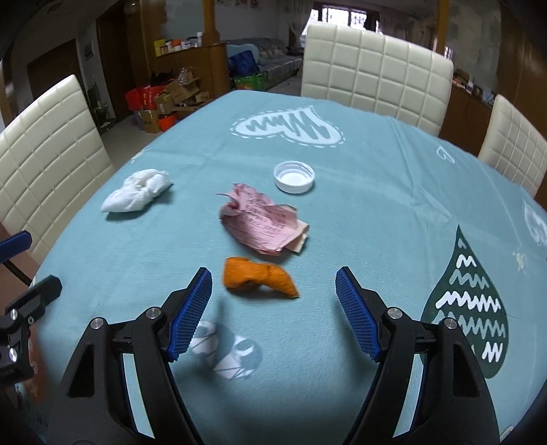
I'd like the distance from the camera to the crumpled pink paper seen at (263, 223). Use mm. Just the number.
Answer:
163
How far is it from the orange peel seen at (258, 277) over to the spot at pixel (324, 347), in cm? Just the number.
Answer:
6.3
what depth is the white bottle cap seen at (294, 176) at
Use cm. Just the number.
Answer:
20.6
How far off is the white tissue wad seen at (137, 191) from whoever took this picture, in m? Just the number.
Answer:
0.174
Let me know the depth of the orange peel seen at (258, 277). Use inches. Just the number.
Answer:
4.7
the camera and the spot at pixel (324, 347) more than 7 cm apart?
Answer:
yes
